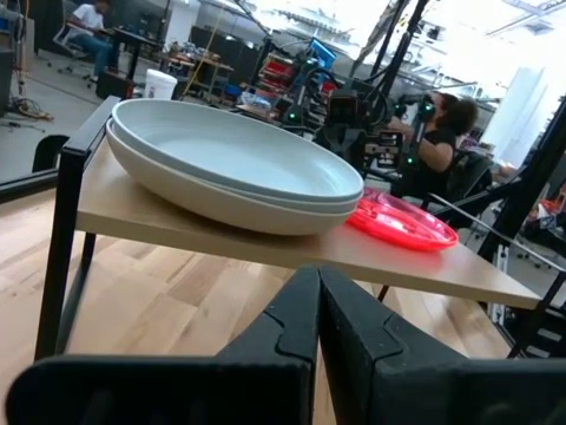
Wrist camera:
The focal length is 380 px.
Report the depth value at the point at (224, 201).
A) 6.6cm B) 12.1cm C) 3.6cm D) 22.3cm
D

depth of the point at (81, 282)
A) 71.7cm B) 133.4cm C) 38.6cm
C

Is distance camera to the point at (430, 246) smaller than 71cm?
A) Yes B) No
A

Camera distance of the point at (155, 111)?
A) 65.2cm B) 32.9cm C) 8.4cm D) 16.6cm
B

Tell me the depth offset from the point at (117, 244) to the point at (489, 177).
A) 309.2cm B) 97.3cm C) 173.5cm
C

